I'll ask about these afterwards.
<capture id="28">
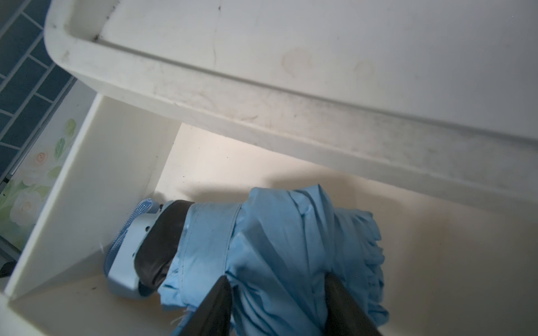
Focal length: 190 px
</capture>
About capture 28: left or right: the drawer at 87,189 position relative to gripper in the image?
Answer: left
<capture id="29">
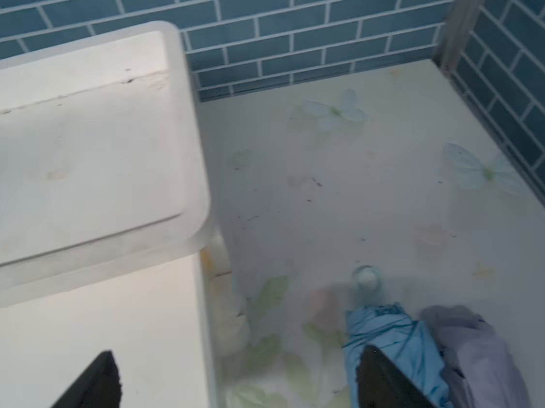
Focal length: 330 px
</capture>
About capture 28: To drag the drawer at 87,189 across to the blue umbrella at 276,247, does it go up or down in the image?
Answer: down
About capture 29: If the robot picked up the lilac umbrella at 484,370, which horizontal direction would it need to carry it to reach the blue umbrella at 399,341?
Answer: left
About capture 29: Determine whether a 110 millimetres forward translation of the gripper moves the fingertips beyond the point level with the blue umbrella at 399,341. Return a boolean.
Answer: false
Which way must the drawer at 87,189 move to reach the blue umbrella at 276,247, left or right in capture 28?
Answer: right
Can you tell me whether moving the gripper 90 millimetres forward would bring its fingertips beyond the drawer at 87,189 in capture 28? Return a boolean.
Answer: true
